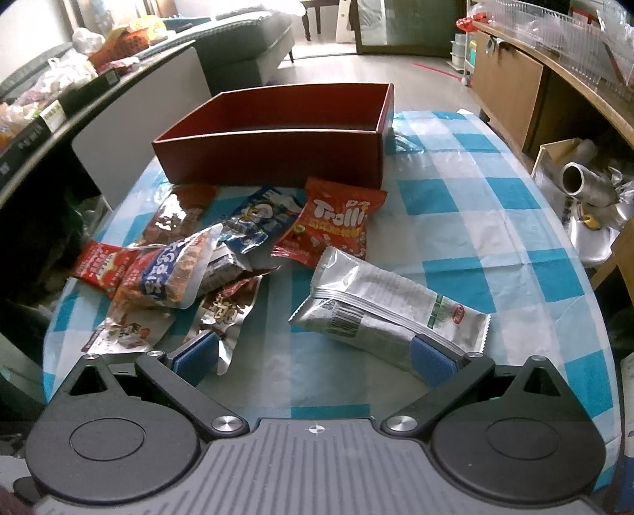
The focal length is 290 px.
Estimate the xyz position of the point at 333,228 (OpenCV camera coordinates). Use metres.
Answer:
(0.013, -0.034, 0.255)

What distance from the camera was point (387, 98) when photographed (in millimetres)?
307

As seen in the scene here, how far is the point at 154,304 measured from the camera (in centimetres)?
21.6

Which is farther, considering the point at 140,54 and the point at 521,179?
the point at 140,54

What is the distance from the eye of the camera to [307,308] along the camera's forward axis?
20.6 cm

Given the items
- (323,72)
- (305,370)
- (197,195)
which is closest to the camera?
(305,370)

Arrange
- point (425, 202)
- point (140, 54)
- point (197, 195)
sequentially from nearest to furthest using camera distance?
point (425, 202)
point (197, 195)
point (140, 54)

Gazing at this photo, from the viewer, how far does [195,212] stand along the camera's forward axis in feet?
1.00

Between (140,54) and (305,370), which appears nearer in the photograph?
(305,370)

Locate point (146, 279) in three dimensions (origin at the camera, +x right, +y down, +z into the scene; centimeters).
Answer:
(-14.0, 1.0, 21.1)

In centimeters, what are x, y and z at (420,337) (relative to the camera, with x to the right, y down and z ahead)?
(4.4, 3.1, 12.2)

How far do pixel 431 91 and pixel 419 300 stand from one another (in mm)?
1250

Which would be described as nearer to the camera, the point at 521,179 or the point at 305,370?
the point at 305,370

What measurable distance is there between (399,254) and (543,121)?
0.57m

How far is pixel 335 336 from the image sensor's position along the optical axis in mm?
199

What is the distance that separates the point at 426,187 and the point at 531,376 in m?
0.26

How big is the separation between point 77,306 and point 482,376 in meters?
0.39

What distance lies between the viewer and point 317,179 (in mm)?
284

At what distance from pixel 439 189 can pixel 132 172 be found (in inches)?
23.88

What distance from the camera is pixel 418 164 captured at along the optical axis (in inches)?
12.68

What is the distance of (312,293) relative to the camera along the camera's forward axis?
214mm

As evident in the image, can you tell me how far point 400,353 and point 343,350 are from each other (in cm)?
4.3

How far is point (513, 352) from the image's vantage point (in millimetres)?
183
